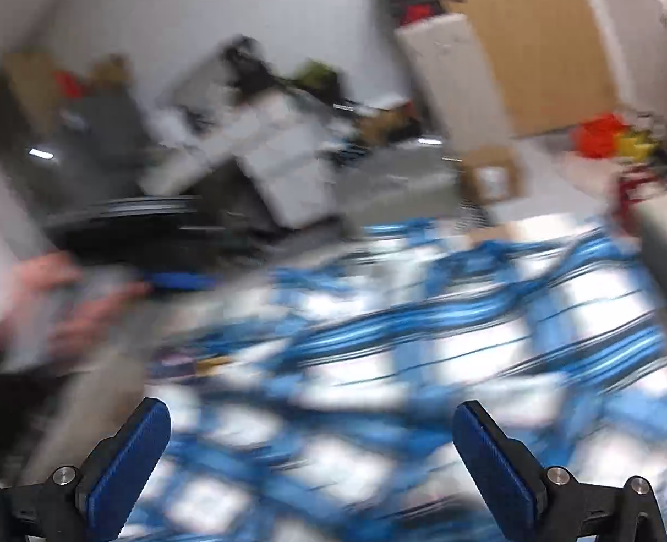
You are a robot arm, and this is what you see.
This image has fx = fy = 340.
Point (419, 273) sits 28.9 cm from the camera.
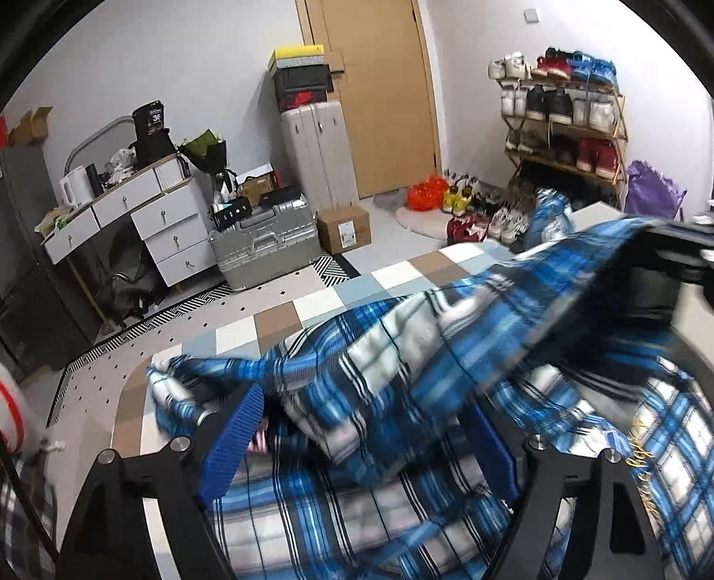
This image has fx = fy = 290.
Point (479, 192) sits 165.5 cm from the camera.
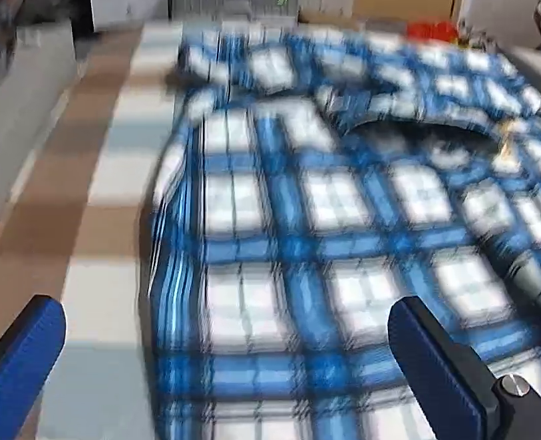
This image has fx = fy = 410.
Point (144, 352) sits 19.4 cm from the camera.
